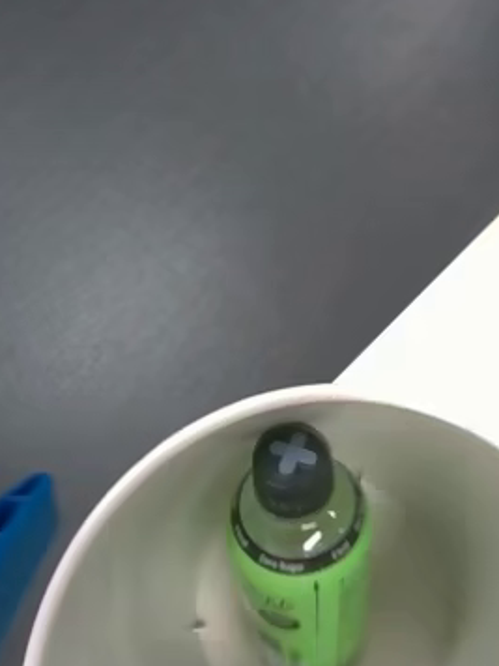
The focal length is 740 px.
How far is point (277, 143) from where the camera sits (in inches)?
52.70

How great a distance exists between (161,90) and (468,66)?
586mm

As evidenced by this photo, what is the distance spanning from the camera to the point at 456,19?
1.37 metres

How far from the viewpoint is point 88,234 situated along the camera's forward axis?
1.32m

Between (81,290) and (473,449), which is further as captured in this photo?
(81,290)

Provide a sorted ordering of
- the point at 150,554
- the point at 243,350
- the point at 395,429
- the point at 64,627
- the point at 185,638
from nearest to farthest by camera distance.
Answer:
1. the point at 64,627
2. the point at 395,429
3. the point at 150,554
4. the point at 185,638
5. the point at 243,350

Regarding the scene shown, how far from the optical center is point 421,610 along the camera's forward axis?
444 mm

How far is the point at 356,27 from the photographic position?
137.6cm

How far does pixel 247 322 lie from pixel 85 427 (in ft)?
1.05

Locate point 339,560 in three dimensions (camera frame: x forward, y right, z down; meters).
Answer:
(0.301, 0.037, 0.091)

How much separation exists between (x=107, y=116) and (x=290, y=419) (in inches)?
47.32

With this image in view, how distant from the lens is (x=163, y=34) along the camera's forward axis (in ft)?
4.58

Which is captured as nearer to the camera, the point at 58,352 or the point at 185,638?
the point at 185,638

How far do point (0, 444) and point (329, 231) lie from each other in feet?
2.17

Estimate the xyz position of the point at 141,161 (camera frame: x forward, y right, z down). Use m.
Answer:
(1.347, -0.197, -0.314)

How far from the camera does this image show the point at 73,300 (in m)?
1.30

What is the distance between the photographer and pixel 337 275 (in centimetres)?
128.7

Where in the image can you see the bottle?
(299,569)
